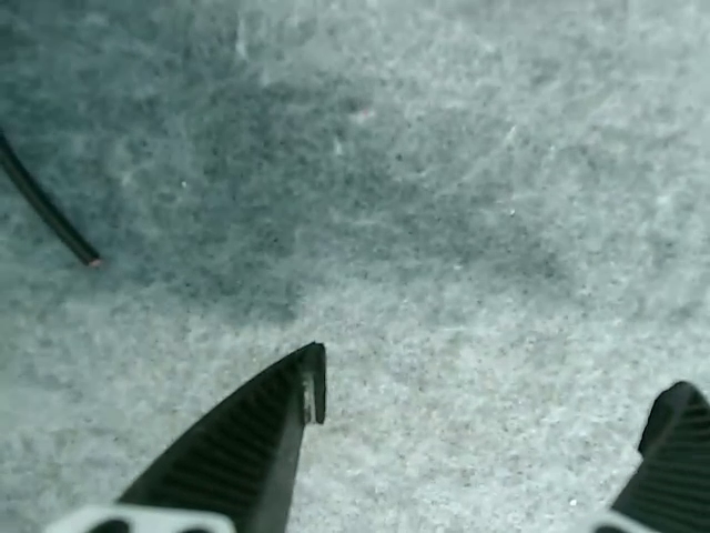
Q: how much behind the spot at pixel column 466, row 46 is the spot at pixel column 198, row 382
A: 2.5 cm
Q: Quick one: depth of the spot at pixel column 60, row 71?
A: 12.5 cm
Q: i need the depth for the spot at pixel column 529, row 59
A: 12.6 cm
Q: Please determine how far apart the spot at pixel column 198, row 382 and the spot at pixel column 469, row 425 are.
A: 8.4 cm
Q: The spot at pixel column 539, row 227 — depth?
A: 13.8 cm
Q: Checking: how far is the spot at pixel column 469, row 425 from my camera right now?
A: 15.6 cm
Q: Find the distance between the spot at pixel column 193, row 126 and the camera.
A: 12.8 cm
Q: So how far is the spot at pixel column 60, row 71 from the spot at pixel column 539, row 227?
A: 13.0 cm
